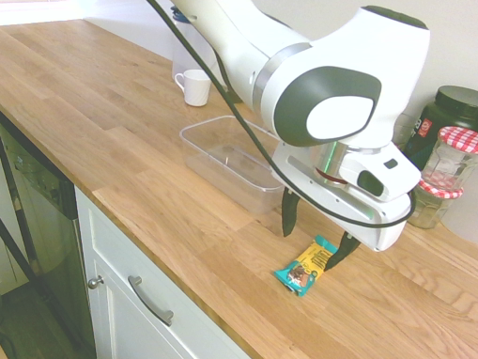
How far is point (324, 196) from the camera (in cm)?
48.6
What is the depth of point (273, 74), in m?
0.346
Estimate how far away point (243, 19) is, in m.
0.387
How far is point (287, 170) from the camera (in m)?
0.527
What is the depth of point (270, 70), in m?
0.350
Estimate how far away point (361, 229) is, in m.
0.454
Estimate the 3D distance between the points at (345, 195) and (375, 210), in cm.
4.3
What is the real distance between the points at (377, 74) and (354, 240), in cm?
22.0
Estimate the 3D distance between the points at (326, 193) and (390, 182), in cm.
9.4
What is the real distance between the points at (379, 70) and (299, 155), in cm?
17.1
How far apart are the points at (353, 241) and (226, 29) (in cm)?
30.7
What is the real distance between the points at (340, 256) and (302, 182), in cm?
11.3
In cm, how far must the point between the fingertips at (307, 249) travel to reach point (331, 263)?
5.3
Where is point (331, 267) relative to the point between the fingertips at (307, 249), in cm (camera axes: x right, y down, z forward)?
2.1, 1.9, -4.6
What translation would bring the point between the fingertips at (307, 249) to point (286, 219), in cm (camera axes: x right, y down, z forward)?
-3.2, -4.7, 0.0
